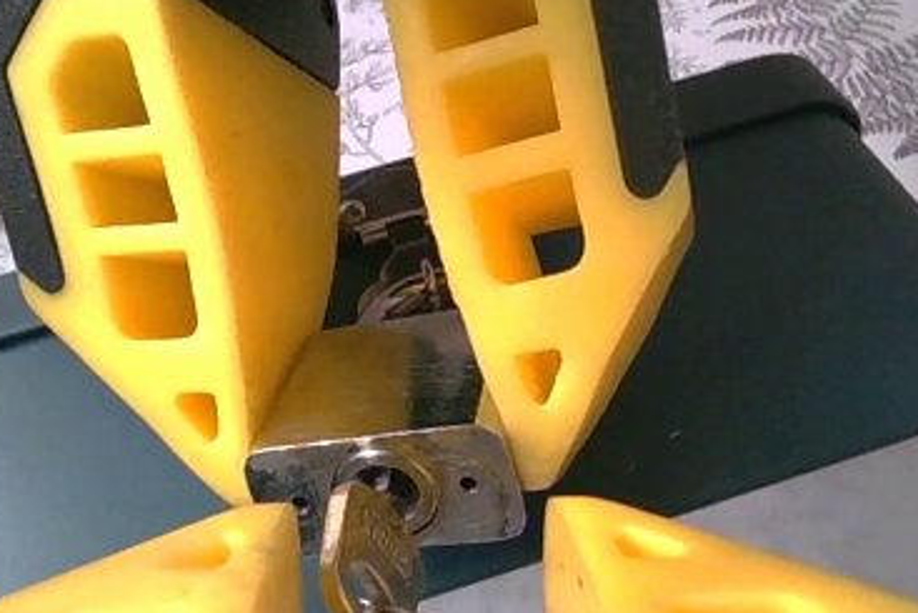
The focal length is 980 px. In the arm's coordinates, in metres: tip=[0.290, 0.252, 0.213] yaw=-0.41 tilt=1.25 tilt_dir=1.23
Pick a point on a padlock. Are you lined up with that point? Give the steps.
Padlock: at (378, 439)
Where the gripper would land if it went straight down: (432, 569)
Gap right in the image ≈ -0.005 m
Gap up in the image ≈ 0.011 m
Image right, in the arm's axes = (cos(yaw), sin(yaw)) = (cos(-0.41), sin(-0.41)) = (0.917, -0.399)
Image up, in the arm's axes = (-sin(yaw), cos(yaw)) = (0.399, 0.917)
Move = gap right × image right + gap up × image up = -0.005 × (0.917, -0.399) + 0.011 × (0.399, 0.917) = (0.000, 0.012) m
Goal = tip + move = (0.290, 0.252) + (0.000, 0.012) = (0.290, 0.264) m
Distance to move = √(0.000² + 0.012²) = 0.012 m
Lined up (within 0.02 m)? 0.012 < 0.02, so yes
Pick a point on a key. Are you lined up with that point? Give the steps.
Key: at (366, 539)
Where the gripper would land if it went straight down: (432, 569)
Gap right in the image ≈ -0.006 m
Gap up in the image ≈ 0.002 m
Image right, in the arm's axes = (cos(yaw), sin(yaw)) = (cos(-0.41), sin(-0.41)) = (0.917, -0.399)
Image up, in the arm's axes = (-sin(yaw), cos(yaw)) = (0.399, 0.917)
Move = gap right × image right + gap up × image up = -0.006 × (0.917, -0.399) + 0.002 × (0.399, 0.917) = (-0.005, 0.004) m
Goal = tip + move = (0.290, 0.252) + (-0.005, 0.004) = (0.285, 0.256) m
Distance to move = √((-0.005)² + 0.004²) = 0.006 m
Lined up (within 0.02 m)? 0.006 < 0.02, so yes
